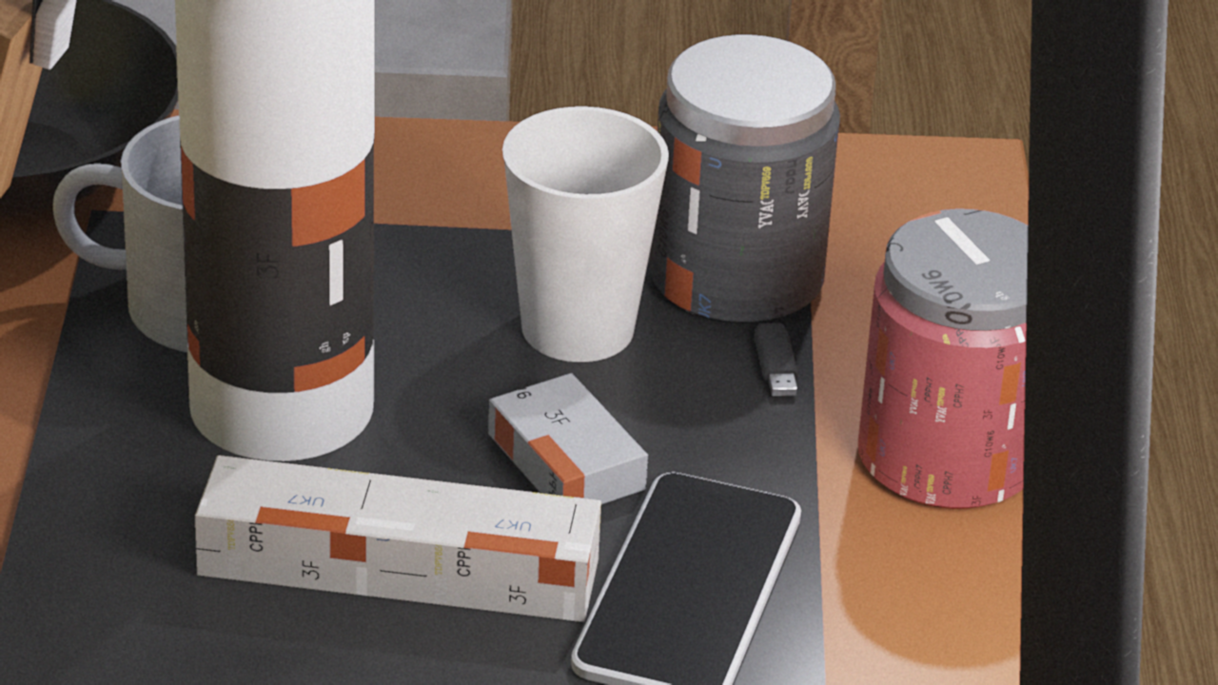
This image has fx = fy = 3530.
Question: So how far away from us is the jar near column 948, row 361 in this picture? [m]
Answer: ~1.61 meters.

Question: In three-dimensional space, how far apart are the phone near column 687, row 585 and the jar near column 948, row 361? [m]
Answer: ~0.16 meters.

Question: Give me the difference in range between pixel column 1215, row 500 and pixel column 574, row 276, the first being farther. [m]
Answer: ~1.44 meters.

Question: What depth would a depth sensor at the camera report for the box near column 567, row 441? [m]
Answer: ~1.65 meters.

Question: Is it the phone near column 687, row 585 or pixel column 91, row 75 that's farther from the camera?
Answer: Pixel column 91, row 75.

